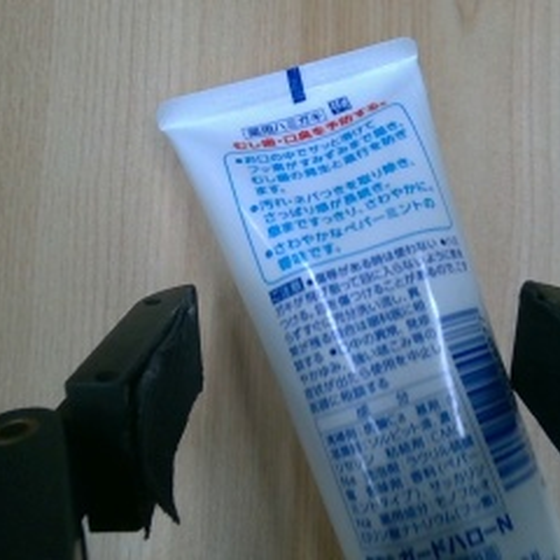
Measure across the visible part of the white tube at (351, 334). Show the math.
Physical size ~ 4.1 cm
Edge pixels: (272, 359), (479, 295)
Size in the image = sqrt((479 - 272)**2 + (359 - 295)**2) = 217 px
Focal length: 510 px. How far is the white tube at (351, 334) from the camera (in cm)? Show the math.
Depth = focal length * physical size / size in the image = 510 * 4.1 / 217 = 9.6 cm
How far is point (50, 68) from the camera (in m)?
0.123
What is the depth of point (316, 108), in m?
0.106
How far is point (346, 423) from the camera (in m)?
0.090
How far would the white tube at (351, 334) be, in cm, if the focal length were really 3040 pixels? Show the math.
Depth = focal length * physical size / size in the image = 3040 * 4.1 / 217 = 57.4 cm
